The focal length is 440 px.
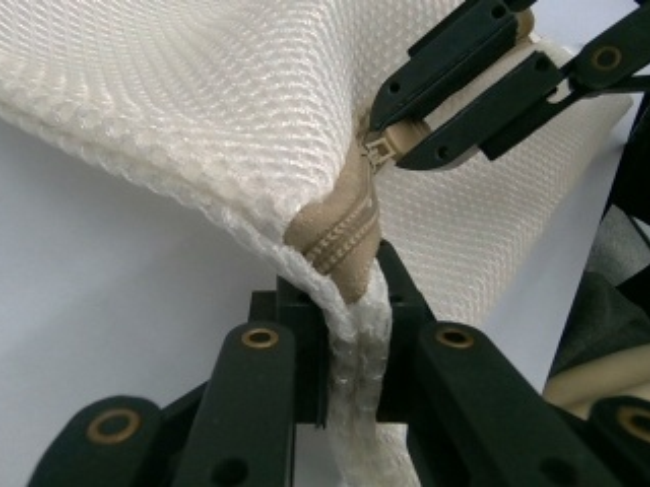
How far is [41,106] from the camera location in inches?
3.23

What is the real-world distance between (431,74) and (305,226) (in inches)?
2.22

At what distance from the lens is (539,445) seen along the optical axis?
4.9 centimetres

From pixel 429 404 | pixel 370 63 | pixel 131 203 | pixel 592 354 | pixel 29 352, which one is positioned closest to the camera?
pixel 429 404

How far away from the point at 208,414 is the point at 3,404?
0.196 ft

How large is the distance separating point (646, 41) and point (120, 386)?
13.4 cm

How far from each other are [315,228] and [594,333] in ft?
0.816

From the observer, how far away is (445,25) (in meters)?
0.117

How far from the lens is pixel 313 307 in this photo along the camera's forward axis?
77mm

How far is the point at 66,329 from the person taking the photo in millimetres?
94

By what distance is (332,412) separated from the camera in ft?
0.272

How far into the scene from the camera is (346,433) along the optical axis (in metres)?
0.083

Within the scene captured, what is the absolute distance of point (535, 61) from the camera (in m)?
0.107

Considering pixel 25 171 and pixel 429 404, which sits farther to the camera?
pixel 25 171

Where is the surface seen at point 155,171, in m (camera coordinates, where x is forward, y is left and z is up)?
(0.079, 0.032, 0.013)

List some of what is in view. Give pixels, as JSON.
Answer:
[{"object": "mesh bag", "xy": [191, 112]}]

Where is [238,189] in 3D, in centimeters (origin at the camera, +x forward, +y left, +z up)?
(7.7, 1.5, 1.0)

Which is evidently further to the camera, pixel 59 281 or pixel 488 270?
pixel 488 270
